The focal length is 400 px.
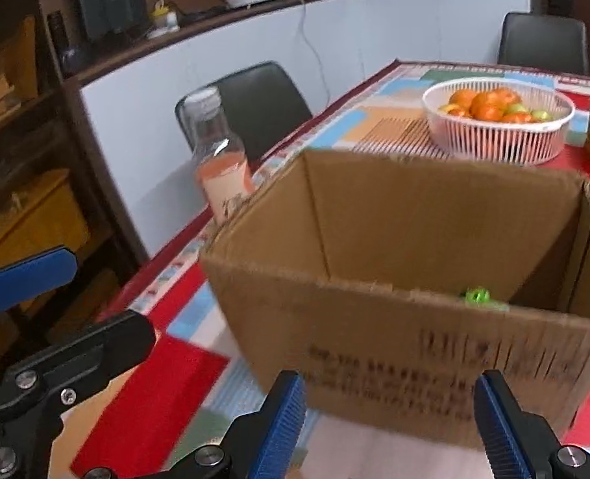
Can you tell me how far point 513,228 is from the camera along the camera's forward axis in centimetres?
26.8

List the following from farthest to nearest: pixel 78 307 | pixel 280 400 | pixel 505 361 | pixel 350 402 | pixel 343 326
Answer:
pixel 78 307, pixel 350 402, pixel 343 326, pixel 505 361, pixel 280 400

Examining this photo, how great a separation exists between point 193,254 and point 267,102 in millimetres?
616

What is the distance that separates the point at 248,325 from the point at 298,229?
11.4 cm

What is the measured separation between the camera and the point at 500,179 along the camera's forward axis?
254mm

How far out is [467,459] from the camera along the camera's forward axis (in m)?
0.230

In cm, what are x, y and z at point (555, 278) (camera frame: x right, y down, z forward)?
(20.8, 3.0, 27.1)

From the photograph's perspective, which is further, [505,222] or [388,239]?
[388,239]

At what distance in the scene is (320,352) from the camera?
0.228m

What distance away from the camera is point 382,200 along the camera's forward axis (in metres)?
0.316

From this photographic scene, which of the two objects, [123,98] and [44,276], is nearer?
[44,276]

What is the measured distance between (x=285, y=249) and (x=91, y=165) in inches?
36.38

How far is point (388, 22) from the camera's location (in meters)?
1.823

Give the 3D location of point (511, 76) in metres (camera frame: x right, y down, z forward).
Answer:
(0.559, -0.463, 0.910)

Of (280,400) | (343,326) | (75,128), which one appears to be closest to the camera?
(280,400)

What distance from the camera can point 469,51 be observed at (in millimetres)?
1697

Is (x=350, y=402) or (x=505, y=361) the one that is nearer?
(x=505, y=361)

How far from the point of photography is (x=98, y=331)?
11.6 cm

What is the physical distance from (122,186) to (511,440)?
1097 mm

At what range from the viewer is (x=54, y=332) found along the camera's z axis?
105.6 centimetres

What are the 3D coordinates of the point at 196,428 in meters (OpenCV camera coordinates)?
(-0.091, 0.156, 0.310)

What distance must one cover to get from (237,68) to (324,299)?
4.157 ft

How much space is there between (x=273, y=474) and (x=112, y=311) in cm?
44.3
